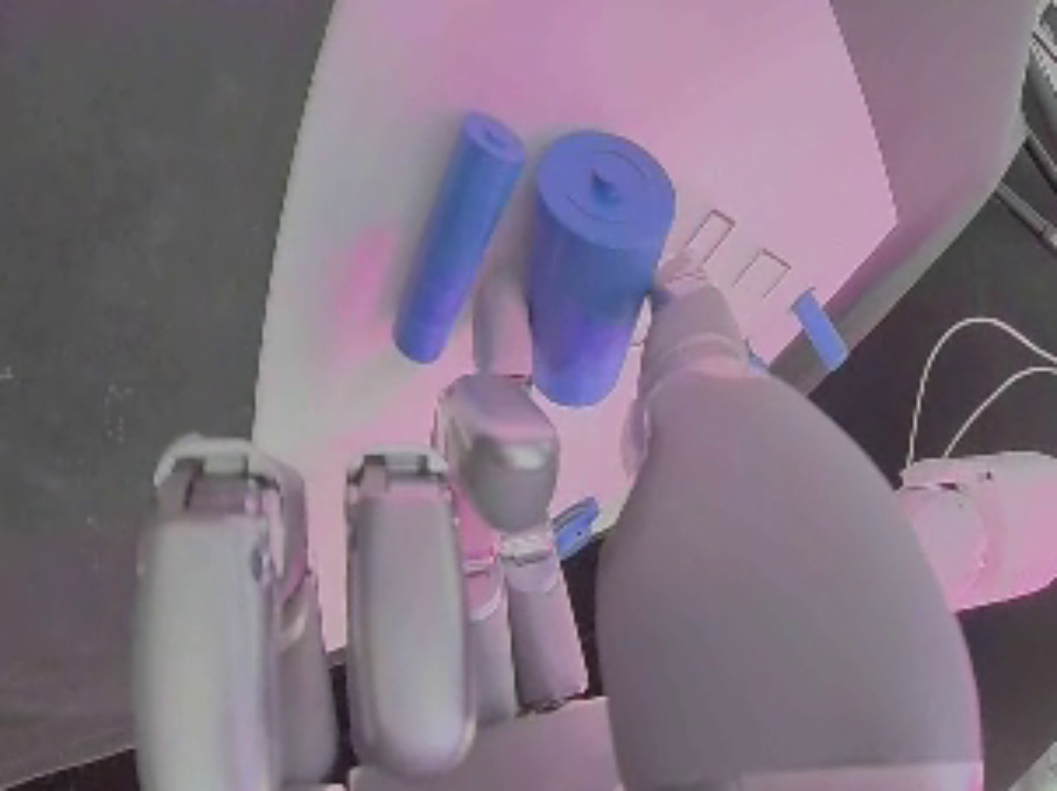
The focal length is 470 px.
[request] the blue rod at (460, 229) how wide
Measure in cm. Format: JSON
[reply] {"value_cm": 1.4}
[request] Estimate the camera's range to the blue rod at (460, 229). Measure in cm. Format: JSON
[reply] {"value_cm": 9.4}
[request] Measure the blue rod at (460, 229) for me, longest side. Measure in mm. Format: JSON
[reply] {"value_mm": 50}
